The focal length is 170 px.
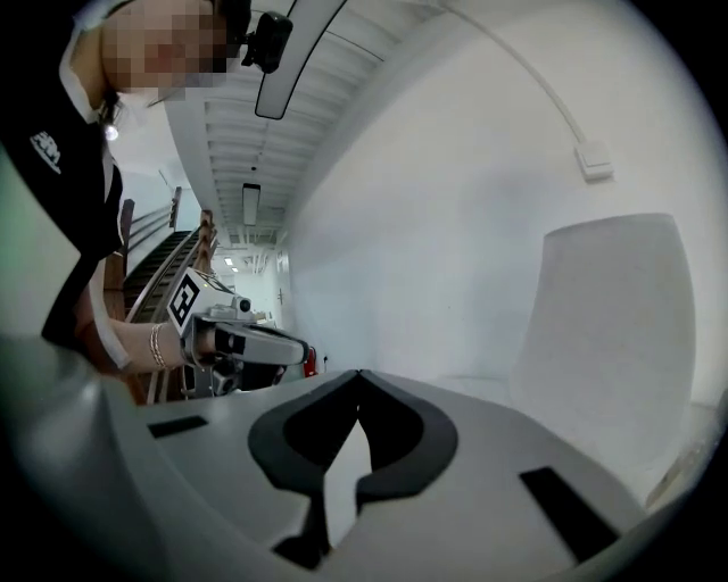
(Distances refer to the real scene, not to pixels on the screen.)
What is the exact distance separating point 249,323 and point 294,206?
8.670ft

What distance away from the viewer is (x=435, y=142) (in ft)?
1.84

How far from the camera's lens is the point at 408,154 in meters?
0.68

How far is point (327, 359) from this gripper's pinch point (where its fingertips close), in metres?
1.64

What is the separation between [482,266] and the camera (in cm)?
49.2

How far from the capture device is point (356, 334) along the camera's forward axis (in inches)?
44.06

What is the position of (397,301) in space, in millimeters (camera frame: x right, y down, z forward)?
(159, 67, 812)

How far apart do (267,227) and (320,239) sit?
8.130 feet

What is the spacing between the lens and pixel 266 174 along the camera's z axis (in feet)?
6.09

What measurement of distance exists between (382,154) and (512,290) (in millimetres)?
911

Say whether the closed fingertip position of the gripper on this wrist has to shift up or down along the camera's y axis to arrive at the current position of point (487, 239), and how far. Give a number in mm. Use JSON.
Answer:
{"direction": "up", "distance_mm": 208}

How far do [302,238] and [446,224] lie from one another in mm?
1825

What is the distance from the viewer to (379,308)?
3.023 feet

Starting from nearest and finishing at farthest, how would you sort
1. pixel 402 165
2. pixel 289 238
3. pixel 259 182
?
pixel 402 165 < pixel 259 182 < pixel 289 238

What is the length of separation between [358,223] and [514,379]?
1060mm

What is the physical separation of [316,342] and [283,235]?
2141mm

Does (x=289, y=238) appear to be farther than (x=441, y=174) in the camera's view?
Yes

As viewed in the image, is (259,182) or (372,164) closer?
(372,164)

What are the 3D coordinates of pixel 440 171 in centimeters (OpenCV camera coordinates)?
(30.0, -46.0, 56.9)

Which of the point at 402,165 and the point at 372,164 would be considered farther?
the point at 372,164

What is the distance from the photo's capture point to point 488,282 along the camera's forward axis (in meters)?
0.48

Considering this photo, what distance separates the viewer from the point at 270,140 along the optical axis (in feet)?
4.37

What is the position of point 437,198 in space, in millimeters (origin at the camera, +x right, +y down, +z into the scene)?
(285, -350, 599)

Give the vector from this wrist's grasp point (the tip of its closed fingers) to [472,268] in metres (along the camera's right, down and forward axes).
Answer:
(0.369, -0.117, 0.414)

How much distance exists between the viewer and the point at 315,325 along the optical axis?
69.15 inches

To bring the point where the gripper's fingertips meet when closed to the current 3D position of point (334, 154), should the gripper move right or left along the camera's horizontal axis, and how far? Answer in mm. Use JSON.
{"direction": "left", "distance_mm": 247}

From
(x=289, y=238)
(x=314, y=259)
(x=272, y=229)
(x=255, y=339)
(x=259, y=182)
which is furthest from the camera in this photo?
(x=272, y=229)
